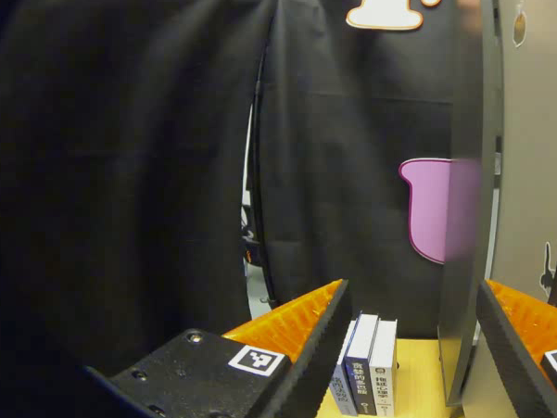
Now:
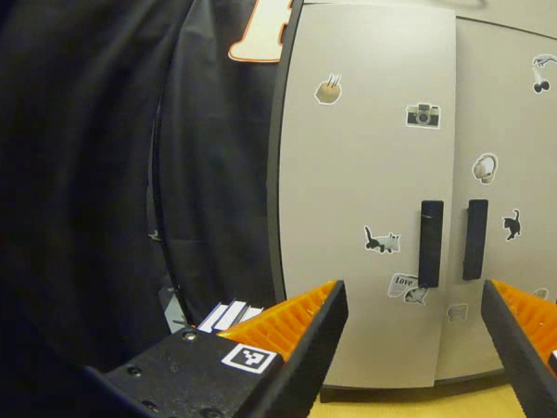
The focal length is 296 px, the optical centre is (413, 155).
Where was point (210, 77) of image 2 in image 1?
[320, 49]
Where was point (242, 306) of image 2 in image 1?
[371, 320]
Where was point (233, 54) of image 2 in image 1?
[351, 20]
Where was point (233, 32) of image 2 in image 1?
out of view
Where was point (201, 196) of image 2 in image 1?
[313, 187]
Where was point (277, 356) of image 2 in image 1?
on the gripper
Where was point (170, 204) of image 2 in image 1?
[271, 198]
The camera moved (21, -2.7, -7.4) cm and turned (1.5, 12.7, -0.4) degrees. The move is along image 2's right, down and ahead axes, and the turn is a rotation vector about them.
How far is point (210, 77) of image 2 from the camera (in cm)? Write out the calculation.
In image 1: (320, 49)
Lens distortion: too large to triangulate
Depth by eye ≈ 64.9 cm
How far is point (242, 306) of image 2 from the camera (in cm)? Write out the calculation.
In image 1: (371, 320)
Lens distortion: too large to triangulate
Depth by eye ≈ 51.7 cm
